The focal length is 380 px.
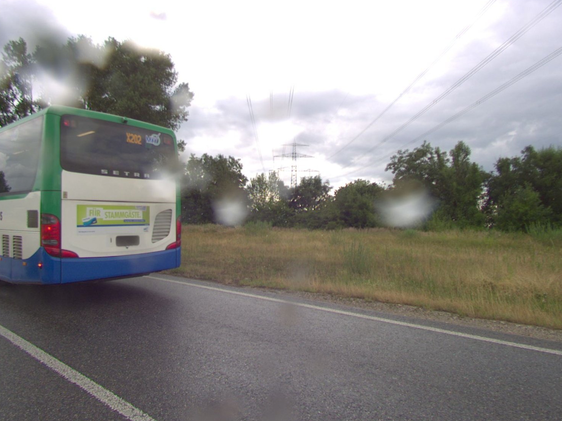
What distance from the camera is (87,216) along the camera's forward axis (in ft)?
15.3

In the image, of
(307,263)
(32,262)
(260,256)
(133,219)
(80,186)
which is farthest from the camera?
(260,256)

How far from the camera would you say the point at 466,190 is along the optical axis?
4030 centimetres

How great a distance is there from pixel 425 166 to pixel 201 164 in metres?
38.6

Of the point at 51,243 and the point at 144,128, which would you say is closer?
the point at 51,243

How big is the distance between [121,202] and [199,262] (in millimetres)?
1641

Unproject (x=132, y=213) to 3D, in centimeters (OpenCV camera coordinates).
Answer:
(-201, 4, 503)

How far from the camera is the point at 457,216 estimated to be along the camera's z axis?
40.7 metres

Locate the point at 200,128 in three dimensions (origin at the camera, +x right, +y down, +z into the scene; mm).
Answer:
(-1339, -1321, 6190)

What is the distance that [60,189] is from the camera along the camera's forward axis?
16.0 feet

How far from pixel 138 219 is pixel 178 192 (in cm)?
81

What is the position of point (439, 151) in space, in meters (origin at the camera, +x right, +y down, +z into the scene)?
(17.63, -6.42, 43.17)

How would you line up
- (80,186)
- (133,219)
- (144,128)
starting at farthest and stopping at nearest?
(144,128) > (133,219) > (80,186)

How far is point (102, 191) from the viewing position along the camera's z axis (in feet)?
15.4

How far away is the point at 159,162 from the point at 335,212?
3385cm

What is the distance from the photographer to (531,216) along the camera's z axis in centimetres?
3094

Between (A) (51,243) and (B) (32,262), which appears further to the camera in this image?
(B) (32,262)

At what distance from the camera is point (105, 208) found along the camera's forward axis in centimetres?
475

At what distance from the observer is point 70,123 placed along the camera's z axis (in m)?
5.67

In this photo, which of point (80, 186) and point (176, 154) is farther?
point (176, 154)

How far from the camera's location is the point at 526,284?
7941mm

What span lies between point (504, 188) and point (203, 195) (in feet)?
136

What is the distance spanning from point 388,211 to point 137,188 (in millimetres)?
39594
